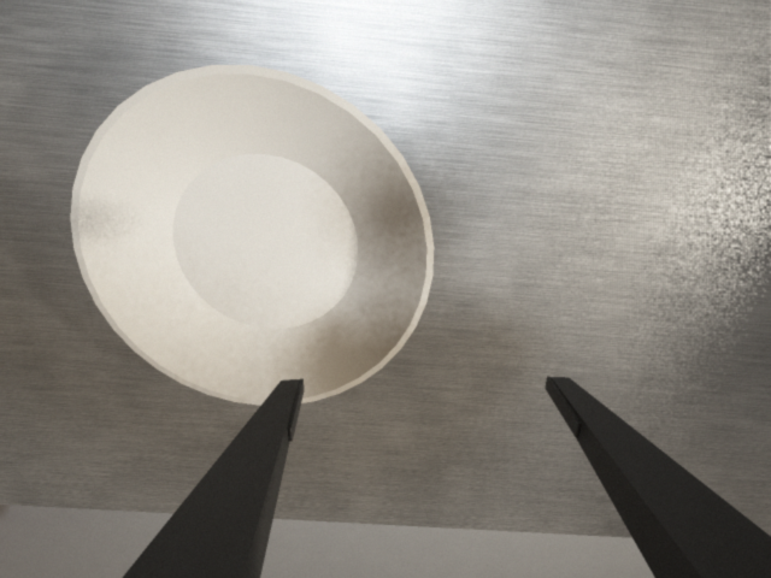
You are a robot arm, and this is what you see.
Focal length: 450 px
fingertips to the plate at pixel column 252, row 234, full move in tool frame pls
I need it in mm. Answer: 70 mm left, 19 mm up, 94 mm forward.
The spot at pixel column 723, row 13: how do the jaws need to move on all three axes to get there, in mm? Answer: 123 mm right, 107 mm up, 90 mm forward.
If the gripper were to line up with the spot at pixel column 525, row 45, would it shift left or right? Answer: Right.
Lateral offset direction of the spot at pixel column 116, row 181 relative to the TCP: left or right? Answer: Left.
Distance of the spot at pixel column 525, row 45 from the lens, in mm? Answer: 179 mm.
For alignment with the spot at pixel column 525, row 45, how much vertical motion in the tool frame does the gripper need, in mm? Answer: 96 mm up.
